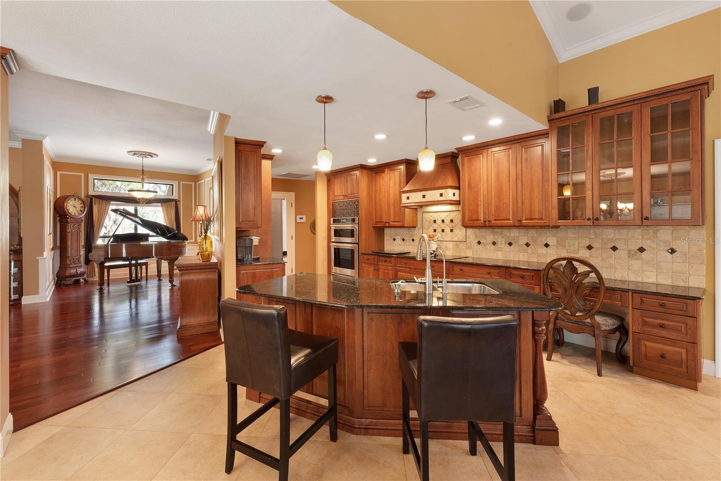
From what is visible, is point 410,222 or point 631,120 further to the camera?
point 410,222

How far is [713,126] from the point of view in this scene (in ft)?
9.61

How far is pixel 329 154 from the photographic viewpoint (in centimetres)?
275

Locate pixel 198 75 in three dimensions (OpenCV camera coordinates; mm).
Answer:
(-1202, -1227, 2443)

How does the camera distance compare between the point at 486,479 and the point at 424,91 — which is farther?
the point at 424,91

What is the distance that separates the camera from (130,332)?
406cm

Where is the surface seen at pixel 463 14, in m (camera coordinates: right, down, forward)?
(0.76, -1.66, 2.41)

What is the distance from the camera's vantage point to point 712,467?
1806 millimetres

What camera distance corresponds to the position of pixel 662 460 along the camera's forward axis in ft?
6.13

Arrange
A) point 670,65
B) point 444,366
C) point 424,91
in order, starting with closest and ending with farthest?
1. point 444,366
2. point 424,91
3. point 670,65

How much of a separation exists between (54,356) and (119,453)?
215 cm

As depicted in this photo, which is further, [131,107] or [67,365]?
[131,107]

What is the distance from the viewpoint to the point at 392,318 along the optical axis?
2082mm

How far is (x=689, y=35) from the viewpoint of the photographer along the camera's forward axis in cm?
307

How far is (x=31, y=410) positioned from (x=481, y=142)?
5051 millimetres

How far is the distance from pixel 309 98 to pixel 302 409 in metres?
2.48

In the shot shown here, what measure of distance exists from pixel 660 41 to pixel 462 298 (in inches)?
137

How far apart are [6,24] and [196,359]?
2.84m

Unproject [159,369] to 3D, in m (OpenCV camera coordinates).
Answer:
(-1.87, 1.20, 3.05)

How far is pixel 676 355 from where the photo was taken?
108 inches

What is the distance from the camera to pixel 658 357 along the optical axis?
9.27 ft

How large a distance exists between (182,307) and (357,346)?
2.85 metres

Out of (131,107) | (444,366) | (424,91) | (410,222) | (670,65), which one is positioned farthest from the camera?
(410,222)
